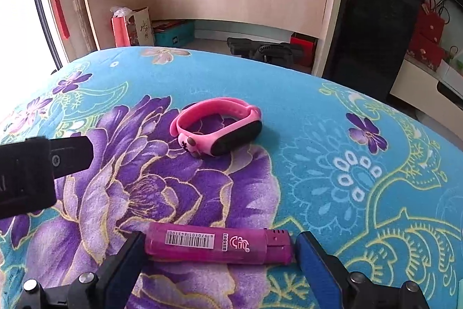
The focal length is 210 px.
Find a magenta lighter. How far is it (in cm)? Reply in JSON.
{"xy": [217, 247], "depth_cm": 10.8}
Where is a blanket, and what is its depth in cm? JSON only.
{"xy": [343, 145], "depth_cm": 15.3}
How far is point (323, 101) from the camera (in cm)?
18.3
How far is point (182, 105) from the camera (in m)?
0.19
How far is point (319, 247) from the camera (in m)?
0.09
